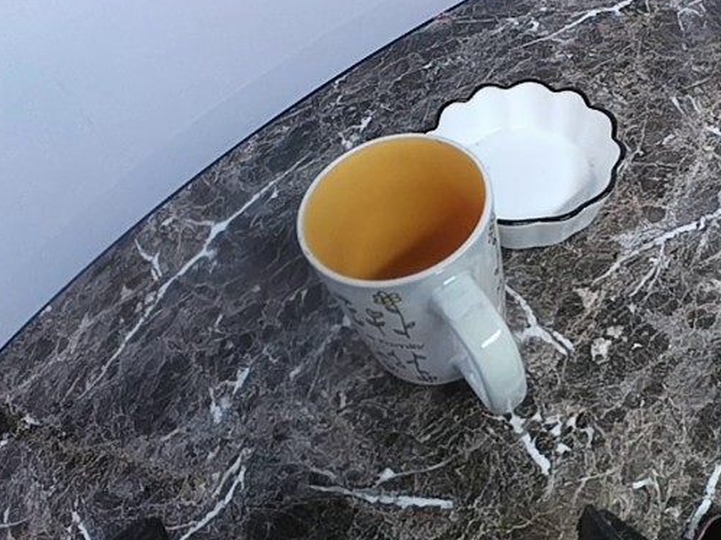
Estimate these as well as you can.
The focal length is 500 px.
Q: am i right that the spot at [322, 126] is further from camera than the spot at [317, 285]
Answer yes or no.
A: Yes
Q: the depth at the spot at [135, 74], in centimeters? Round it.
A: 40 cm
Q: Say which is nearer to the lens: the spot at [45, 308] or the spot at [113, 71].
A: The spot at [113, 71]
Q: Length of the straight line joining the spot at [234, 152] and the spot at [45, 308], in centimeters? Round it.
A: 26 cm
